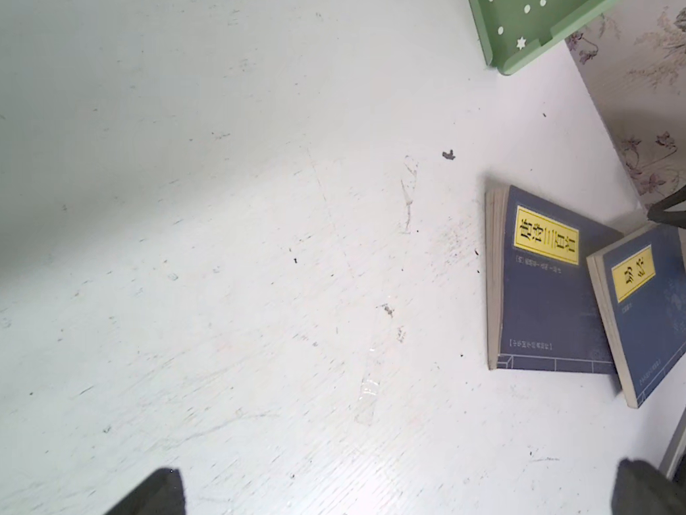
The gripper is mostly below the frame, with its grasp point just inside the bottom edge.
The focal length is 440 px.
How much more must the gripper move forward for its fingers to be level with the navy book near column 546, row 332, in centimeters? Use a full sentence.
To be level with the navy book near column 546, row 332, the gripper must still advance 22.3 cm.
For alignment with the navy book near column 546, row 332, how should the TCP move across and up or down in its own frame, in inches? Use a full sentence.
The in-plane displacement from the gripper axis to the navy book near column 546, row 332 amounts to 4.7 in to the right and 5.4 in down.
